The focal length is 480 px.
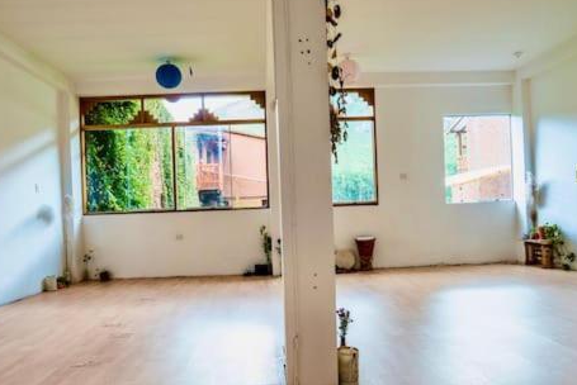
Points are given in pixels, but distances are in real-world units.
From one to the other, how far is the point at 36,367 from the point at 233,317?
194cm

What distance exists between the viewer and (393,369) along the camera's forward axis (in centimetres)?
311

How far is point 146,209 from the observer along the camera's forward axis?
8.13 meters

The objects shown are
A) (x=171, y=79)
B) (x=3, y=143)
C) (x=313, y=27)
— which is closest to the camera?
(x=313, y=27)

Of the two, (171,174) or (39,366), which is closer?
(39,366)

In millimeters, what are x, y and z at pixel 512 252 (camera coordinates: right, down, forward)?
(3877, 1054, 8423)

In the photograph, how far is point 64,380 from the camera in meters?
3.06

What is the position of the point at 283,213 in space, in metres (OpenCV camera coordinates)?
(-0.03, 0.13, 2.88)

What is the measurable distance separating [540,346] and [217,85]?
629 centimetres

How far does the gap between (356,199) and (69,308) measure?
15.9ft

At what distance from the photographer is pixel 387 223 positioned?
832cm

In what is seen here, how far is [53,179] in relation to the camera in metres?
7.47

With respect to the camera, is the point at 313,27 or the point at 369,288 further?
the point at 369,288

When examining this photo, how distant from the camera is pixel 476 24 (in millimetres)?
6469

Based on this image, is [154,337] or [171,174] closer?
[154,337]

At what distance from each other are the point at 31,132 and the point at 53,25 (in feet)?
5.66

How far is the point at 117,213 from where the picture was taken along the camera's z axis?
26.5ft

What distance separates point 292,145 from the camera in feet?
9.38

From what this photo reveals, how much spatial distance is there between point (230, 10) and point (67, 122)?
3.76m

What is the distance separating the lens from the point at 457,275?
23.4ft

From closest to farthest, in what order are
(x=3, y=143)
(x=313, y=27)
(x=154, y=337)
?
(x=313, y=27) < (x=154, y=337) < (x=3, y=143)

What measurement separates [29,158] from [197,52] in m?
2.80

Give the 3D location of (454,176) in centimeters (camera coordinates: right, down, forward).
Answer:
(289, -26, 855)
